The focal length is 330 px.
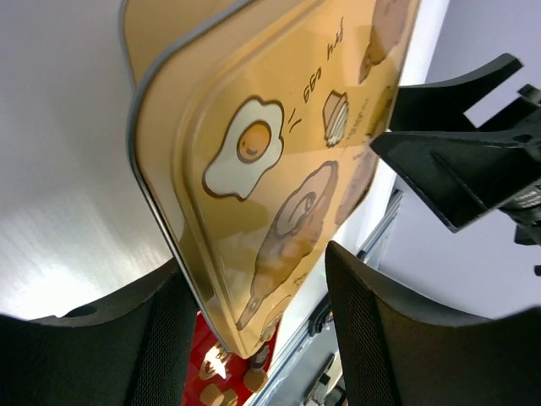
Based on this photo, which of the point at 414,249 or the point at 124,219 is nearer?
the point at 124,219

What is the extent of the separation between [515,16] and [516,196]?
474 millimetres

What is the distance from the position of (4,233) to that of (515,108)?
327mm

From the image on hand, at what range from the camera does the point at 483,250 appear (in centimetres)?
75.1

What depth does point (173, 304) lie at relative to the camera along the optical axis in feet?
0.31

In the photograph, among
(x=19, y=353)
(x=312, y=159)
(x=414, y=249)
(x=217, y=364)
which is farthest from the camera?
(x=414, y=249)

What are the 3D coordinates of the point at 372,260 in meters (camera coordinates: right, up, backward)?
(0.242, -0.133, -0.796)

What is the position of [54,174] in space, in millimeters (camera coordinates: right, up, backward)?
(-84, 12, -128)

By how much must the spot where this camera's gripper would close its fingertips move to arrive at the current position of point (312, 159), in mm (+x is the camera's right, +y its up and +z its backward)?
(19, 36, 22)

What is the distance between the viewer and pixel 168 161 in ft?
0.23

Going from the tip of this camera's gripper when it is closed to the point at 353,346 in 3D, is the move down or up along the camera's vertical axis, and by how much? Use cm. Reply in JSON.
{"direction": "down", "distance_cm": 2.3}

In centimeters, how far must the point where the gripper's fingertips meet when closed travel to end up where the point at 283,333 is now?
36.8

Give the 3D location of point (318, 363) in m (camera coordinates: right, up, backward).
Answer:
(0.118, -0.400, -0.834)

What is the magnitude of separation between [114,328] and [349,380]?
0.07m

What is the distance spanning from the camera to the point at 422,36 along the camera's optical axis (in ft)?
1.39

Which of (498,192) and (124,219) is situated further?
(498,192)

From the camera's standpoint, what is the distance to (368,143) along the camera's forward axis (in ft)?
0.65

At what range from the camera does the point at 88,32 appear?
116mm

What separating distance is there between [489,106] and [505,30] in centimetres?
12.0

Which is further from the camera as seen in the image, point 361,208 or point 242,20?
point 361,208

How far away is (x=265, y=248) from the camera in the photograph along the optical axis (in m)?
0.12

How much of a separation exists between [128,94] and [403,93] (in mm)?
220

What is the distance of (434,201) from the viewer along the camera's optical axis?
0.22 meters

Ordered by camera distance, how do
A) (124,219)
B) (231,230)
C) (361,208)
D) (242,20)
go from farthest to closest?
(361,208)
(124,219)
(231,230)
(242,20)

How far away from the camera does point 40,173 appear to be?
0.405ft

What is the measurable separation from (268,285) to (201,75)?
95mm

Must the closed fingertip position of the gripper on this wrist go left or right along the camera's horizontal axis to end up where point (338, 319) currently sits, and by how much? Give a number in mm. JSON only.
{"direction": "right", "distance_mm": 27}
